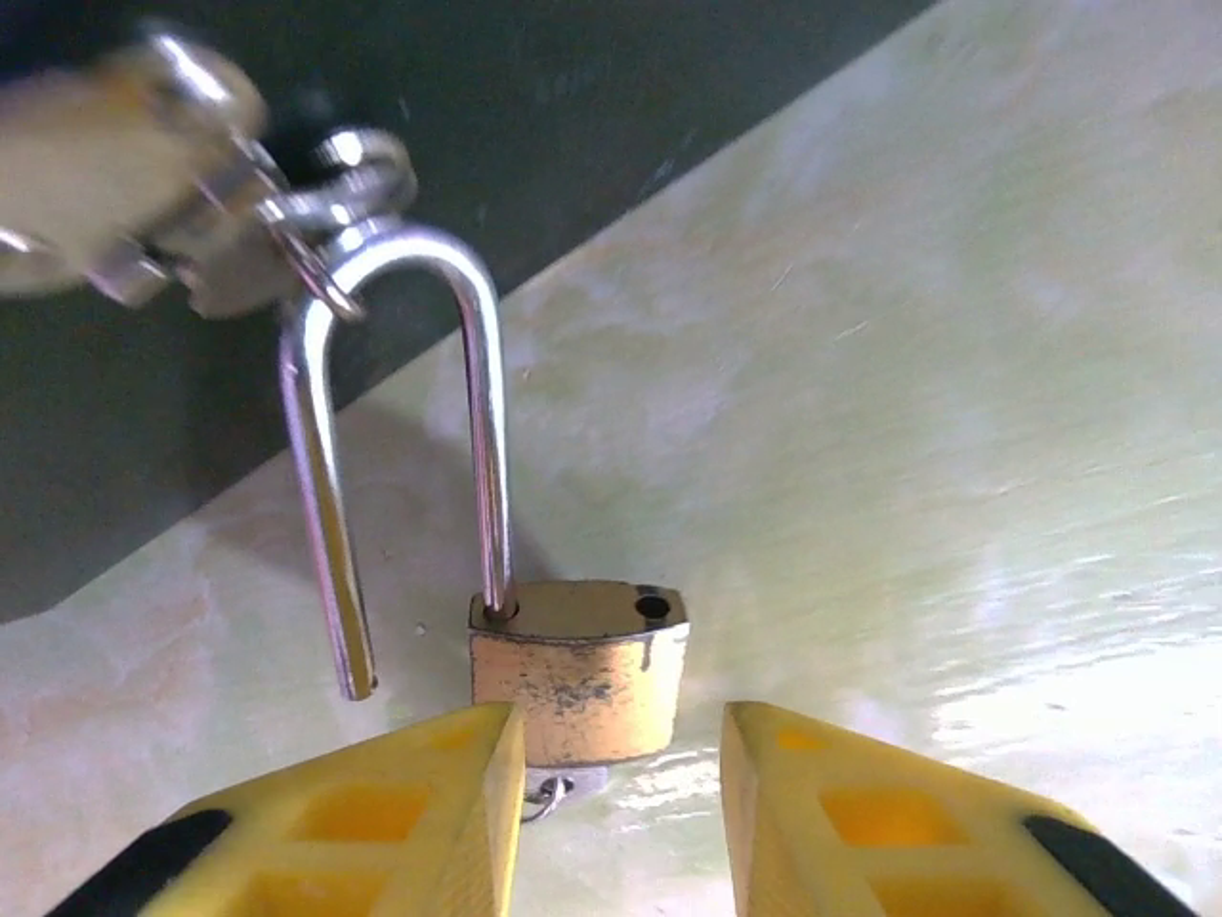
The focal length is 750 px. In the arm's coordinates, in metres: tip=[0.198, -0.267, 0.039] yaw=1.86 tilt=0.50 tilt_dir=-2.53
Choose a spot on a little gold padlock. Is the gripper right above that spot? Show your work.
Little gold padlock: at (587, 654)
Spot straight below the gripper: (627, 676)
Gap right in the picture: about -0.005 m
Gap up in the picture: about 0.004 m
Picture right, in the arm's axes = (cos(yaw), sin(yaw)) = (cos(1.86), sin(1.86)) = (-0.285, 0.958)
Picture up, in the arm's axes = (-sin(yaw), cos(yaw)) = (-0.958, -0.285)
Move = gap right * picture right + gap up * picture up = -0.005 * (-0.285, 0.958) + 0.004 * (-0.958, -0.285) = (-0.002, -0.006) m
Goal = tip + move = (0.198, -0.267) + (-0.002, -0.006) = (0.196, -0.273) m
Distance to move = sqrt((-0.002)^2 + (-0.006)^2) = 0.006 m
Lined up (within 0.02 m)? 0.006 < 0.02, so yes
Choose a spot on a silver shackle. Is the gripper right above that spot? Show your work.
Silver shackle: at (375, 247)
Spot straight below the gripper: (627, 676)
Gap right in the picture: about -0.017 m
Gap up in the picture: about 0.049 m
Picture right, in the arm's axes = (cos(yaw), sin(yaw)) = (cos(1.86), sin(1.86)) = (-0.285, 0.958)
Picture up, in the arm's axes = (-sin(yaw), cos(yaw)) = (-0.958, -0.285)
Move = gap right * picture right + gap up * picture up = -0.017 * (-0.285, 0.958) + 0.049 * (-0.958, -0.285) = (-0.042, -0.030) m
Goal = tip + move = (0.198, -0.267) + (-0.042, -0.030) = (0.156, -0.297) m
Distance to move = sqrt((-0.042)^2 + (-0.030)^2) = 0.052 m
Lined up (within 0.02 m)? 0.052 >= 0.02, so no
